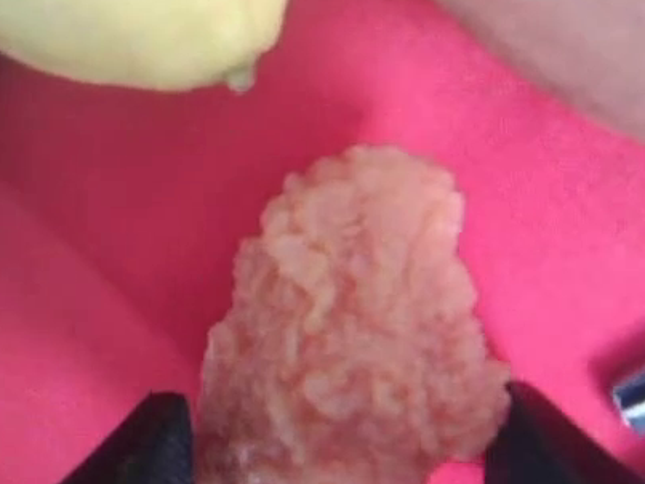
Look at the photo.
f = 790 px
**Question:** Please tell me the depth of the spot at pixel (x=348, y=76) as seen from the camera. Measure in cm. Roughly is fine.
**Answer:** 12 cm

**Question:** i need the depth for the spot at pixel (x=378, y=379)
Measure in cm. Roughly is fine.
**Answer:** 10 cm

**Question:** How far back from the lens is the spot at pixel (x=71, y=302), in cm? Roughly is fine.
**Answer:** 14 cm

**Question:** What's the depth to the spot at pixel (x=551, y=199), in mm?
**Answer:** 119 mm

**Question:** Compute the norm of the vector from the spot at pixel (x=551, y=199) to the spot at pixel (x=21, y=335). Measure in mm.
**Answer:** 94 mm

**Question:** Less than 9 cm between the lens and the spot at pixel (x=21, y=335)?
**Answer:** no

